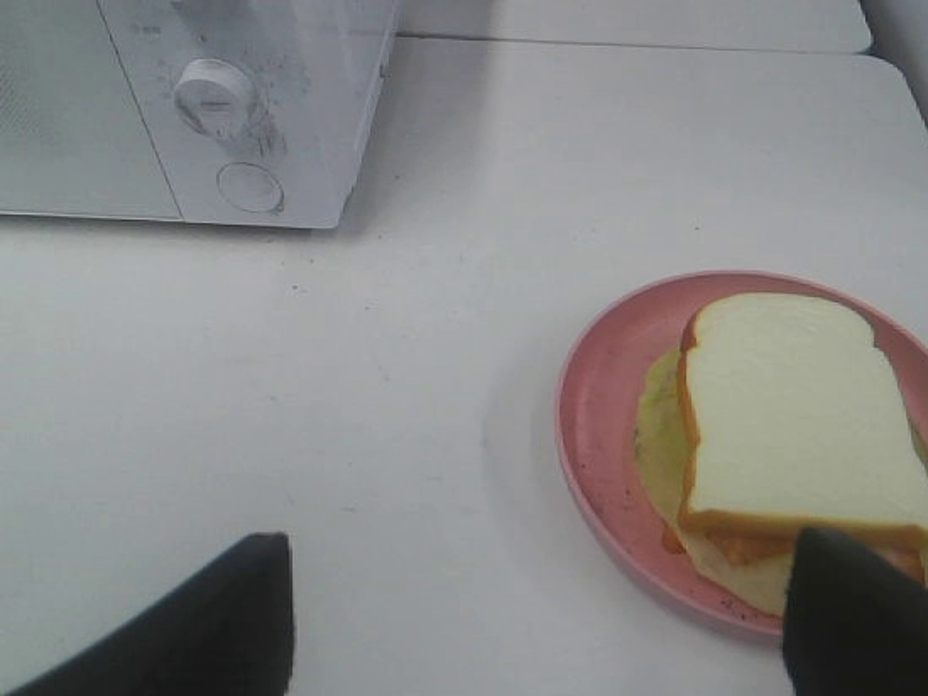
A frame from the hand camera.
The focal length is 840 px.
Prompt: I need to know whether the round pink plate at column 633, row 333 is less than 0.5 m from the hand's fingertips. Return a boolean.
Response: true

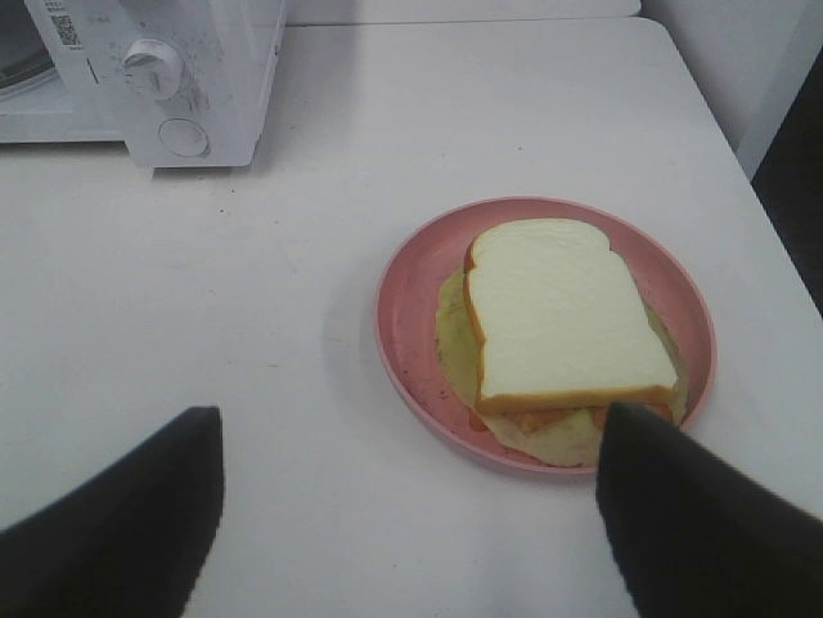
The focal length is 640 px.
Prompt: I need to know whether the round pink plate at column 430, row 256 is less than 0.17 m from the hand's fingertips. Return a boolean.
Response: false

